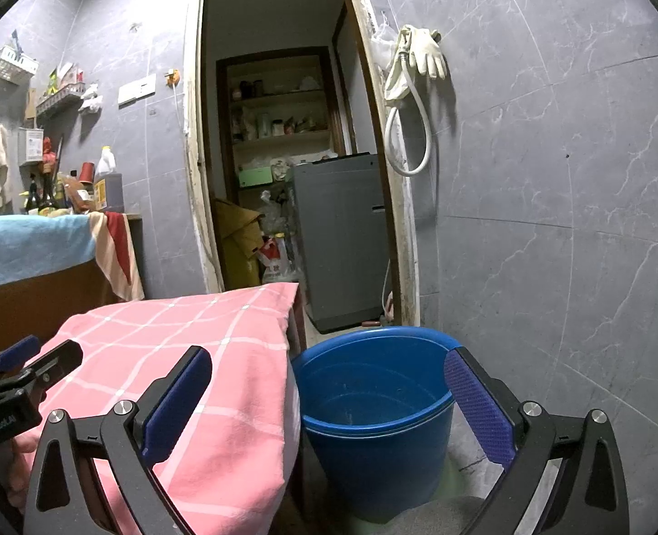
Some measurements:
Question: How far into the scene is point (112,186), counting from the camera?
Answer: Roughly 26 in.

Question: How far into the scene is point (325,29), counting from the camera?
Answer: Roughly 65 in.

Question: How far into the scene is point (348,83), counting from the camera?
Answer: Roughly 68 in.

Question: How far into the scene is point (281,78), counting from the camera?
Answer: Roughly 77 in.

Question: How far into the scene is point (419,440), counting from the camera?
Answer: Roughly 10 in.

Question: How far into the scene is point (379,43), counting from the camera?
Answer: Roughly 30 in.

